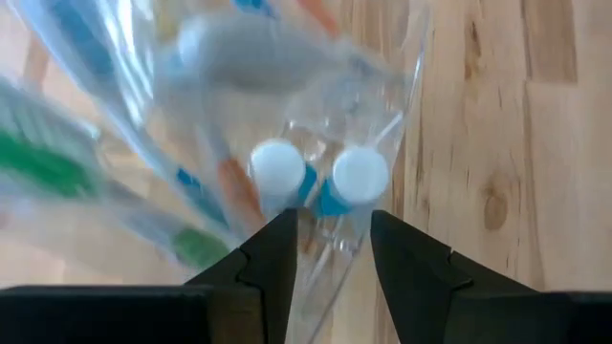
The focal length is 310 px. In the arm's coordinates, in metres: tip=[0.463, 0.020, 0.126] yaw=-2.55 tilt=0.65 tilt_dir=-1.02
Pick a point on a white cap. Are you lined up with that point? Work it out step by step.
White cap: pixel (360, 171)
Where the gripper would land, going straight down: (319, 249)
Error right in the picture ≈ 0.011 m
Error up in the picture ≈ 0.023 m
Picture right, in the arm's axes = (cos(yaw), sin(yaw)) = (cos(-2.55), sin(-2.55)) = (-0.830, -0.558)
Picture up, in the arm's axes = (-sin(yaw), cos(yaw)) = (0.558, -0.830)
Move = error right × picture right + error up × picture up = 0.011 × (-0.830, -0.558) + 0.023 × (0.558, -0.830) = (0.004, -0.025) m
Target = tip + move = (0.463, 0.020) + (0.004, -0.025) = (0.467, -0.005) m
Length of the move = √(0.004² + (-0.025)²) = 0.025 m
Lined up (within 0.02 m)? 0.025 ≥ 0.02, so no
